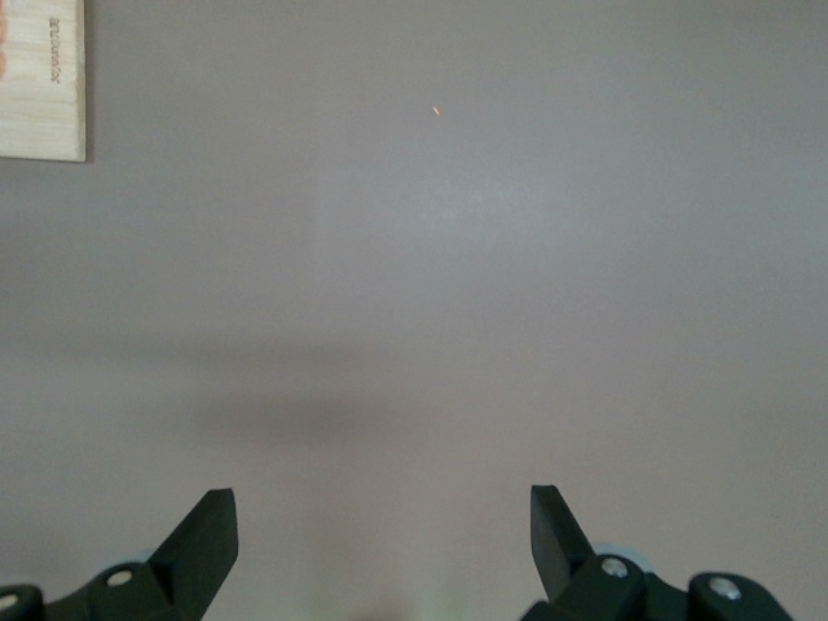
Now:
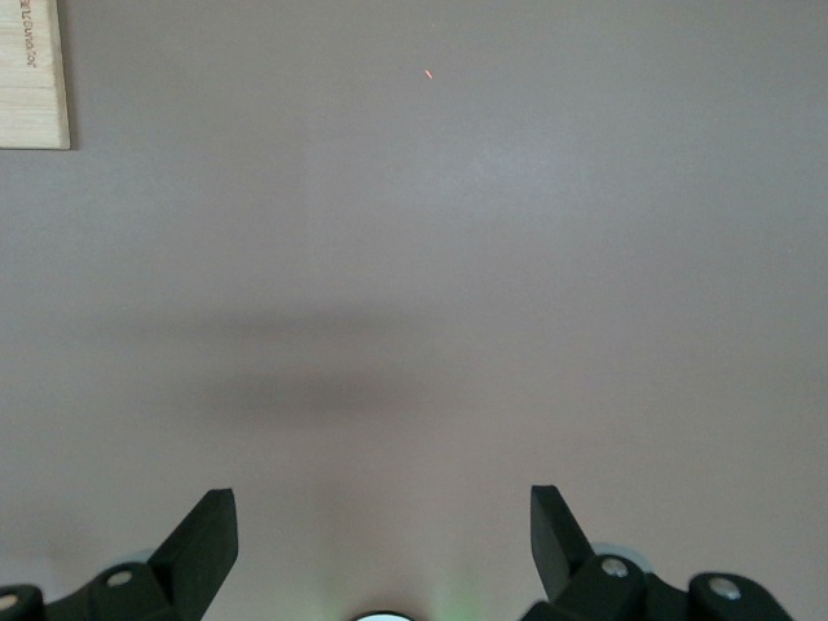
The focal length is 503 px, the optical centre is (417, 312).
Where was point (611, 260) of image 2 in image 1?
[600, 291]
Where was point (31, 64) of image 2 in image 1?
[55, 79]
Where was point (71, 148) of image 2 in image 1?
[87, 161]
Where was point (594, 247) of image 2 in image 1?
[584, 278]
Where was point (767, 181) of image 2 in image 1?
[742, 224]
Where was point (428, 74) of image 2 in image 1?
[436, 110]
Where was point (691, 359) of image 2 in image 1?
[672, 386]
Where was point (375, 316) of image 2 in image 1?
[375, 336]
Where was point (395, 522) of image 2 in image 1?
[385, 540]
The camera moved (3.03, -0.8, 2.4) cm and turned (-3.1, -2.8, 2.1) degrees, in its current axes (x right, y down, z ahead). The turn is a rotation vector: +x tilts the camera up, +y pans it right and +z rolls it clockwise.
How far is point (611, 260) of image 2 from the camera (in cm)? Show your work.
Same point in image 1: (600, 291)
Lens distortion: small
Corrected for the turn = (600, 291) rotated by (3.1, 2.8, -2.1) degrees = (628, 256)
Parallax in x = 628 - 611 = 17 px
Pixels from centre = 628 - 417 = 211 px
Depth = (focal length × move right - pixels from centre × move ahead) / parallax = (503 × 3.03 - 211 × 2.4) / 17 = (1524.09 - 506.4) / 17 = 1017.69 / 17 = 59.9 cm
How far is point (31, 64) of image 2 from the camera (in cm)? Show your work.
Same point in image 1: (55, 79)
Lens distortion: small
Corrected for the turn = (55, 79) rotated by (3.1, 2.8, -2.1) degrees = (74, 67)
Parallax in x = 74 - 31 = 43 px
Pixels from centre = 74 - 417 = -343 px
Depth = (focal length × move right - pixels from centre × move ahead) / parallax = (503 × 3.03 - (-343) × 2.4) / 43 = (1524.09 - (-823.2)) / 43 = 2347.29 / 43 = 54.6 cm
